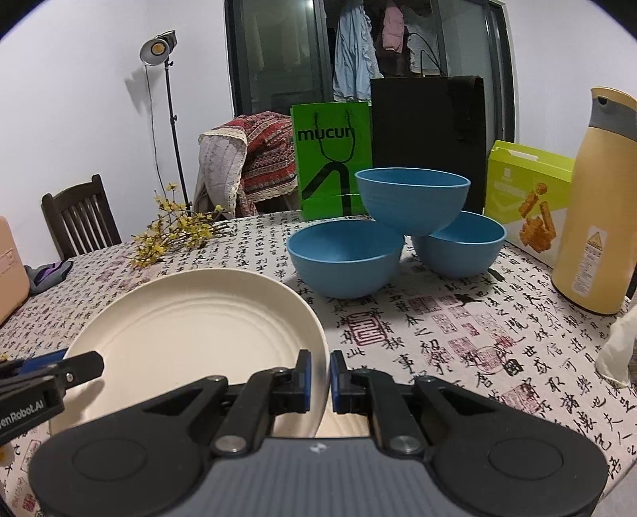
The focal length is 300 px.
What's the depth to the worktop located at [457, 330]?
~11.9 inches
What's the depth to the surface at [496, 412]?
~2.4 inches
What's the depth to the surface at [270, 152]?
~43.2 inches
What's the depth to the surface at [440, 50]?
~64.4 inches
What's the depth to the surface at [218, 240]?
~24.5 inches
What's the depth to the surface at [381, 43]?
~76.9 inches
